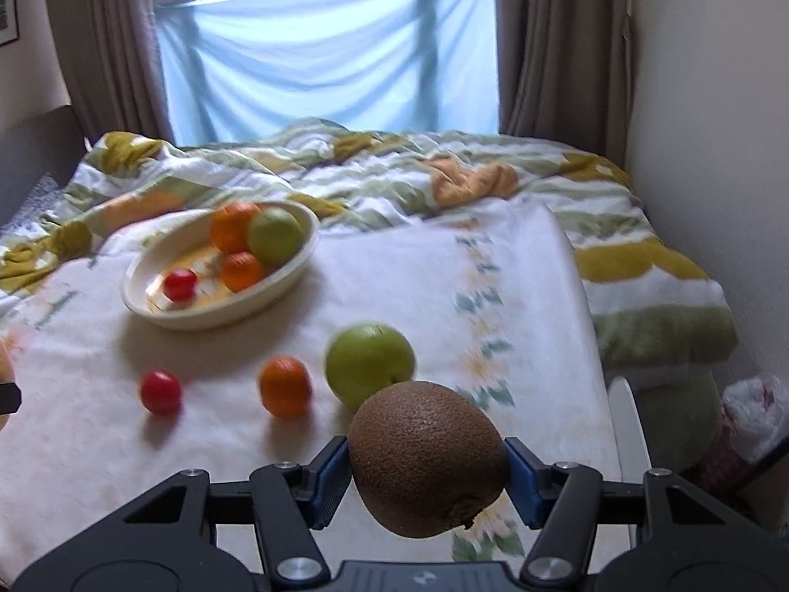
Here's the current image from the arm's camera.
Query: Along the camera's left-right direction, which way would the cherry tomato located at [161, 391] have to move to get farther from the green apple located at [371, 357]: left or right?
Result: Left
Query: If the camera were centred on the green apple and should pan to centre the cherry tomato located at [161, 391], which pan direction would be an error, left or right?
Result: Right
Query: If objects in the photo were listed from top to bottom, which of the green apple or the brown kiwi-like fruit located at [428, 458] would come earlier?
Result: The green apple
